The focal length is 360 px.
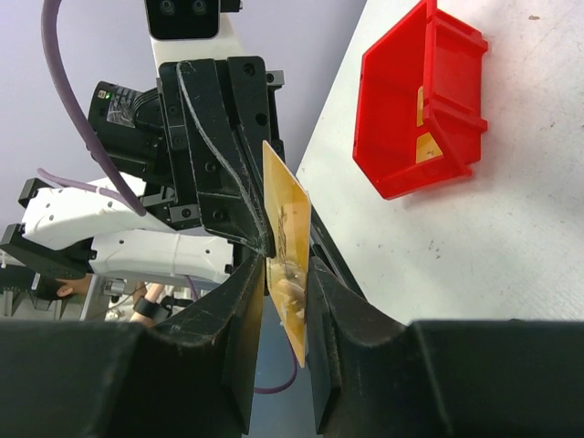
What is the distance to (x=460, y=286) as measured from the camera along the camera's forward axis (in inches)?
13.25

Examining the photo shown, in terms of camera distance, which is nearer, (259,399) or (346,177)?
(346,177)

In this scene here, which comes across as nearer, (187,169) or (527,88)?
(187,169)

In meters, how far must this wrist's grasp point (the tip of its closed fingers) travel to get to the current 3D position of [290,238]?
0.017

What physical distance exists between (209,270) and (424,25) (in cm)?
40.9

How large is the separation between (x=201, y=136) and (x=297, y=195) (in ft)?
0.365

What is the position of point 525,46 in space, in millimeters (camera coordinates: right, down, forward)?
(215, -156, 325)

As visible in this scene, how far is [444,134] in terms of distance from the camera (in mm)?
312

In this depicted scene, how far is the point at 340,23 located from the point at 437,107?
0.488 meters

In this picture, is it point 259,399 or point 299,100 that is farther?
point 299,100

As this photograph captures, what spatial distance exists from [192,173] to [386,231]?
29.5 centimetres

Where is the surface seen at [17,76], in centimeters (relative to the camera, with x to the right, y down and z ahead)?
(-47.5, -24.7, 61.9)

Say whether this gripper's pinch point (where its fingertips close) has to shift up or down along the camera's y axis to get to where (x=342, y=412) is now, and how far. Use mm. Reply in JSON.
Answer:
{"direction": "down", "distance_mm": 16}

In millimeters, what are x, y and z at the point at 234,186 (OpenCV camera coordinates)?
(-32, -18, 205)

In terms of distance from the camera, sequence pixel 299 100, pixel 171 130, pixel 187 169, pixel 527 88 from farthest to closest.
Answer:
pixel 299 100 → pixel 527 88 → pixel 187 169 → pixel 171 130

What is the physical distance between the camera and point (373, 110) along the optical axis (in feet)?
1.401

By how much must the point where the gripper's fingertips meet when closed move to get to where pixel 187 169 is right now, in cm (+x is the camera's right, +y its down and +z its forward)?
(-6.4, -5.0, 8.4)

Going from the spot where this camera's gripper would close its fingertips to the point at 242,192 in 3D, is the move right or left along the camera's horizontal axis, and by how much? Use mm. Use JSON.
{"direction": "left", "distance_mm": 20}

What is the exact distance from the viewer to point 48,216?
0.404 meters

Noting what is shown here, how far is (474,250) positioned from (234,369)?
0.321 meters

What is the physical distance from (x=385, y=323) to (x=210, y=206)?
6.27 inches

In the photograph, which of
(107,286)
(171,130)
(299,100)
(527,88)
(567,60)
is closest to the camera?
(171,130)

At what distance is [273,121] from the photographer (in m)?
0.238

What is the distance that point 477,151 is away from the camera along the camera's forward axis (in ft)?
1.127

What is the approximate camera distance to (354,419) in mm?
56

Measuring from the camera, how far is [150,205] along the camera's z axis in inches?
13.49

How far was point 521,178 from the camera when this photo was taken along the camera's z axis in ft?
0.991
